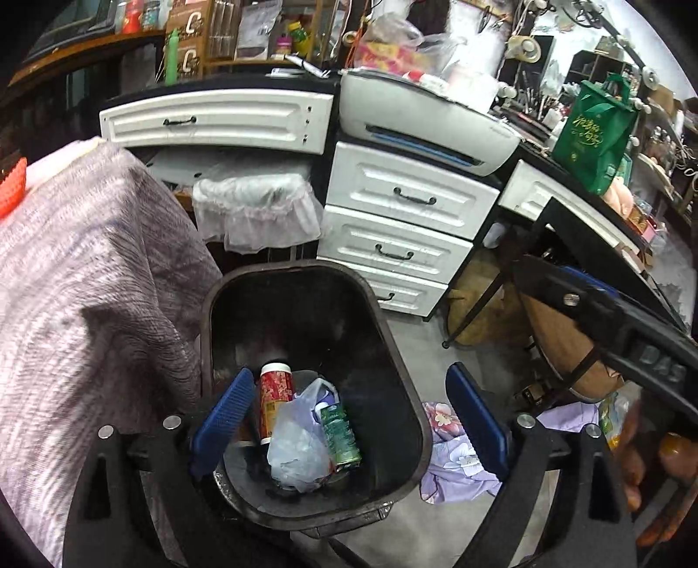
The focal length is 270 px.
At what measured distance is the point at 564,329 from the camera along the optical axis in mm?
521

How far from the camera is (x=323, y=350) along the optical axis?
0.479 metres

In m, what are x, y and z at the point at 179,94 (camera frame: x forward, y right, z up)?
(0.425, -0.429, 0.500)

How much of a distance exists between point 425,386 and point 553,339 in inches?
17.90

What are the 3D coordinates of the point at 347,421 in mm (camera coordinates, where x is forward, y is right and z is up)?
(398, -4, -207)

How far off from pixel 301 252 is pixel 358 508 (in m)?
0.718

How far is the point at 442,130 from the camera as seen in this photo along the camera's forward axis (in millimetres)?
459

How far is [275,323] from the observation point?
403 mm

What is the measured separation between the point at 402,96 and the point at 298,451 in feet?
2.165

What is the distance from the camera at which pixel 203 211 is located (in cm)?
63.9

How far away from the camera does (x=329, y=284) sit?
1.192 ft

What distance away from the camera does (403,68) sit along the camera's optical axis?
43.3cm

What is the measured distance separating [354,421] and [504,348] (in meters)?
0.903

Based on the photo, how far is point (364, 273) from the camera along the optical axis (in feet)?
2.675

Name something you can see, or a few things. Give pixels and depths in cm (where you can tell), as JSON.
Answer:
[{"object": "purple cloth-covered table", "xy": [87, 284]}, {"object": "crumpled clear plastic bag", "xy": [297, 450]}, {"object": "printer", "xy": [428, 127], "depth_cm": 46.0}, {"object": "white lid", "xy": [275, 367], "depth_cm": 48.0}, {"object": "green can", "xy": [343, 437], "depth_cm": 38.4}, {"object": "dark brown bin", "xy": [391, 350], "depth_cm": 28.9}]

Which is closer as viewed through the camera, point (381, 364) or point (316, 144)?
point (381, 364)

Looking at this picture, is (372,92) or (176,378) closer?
(176,378)

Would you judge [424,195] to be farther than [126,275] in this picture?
Yes
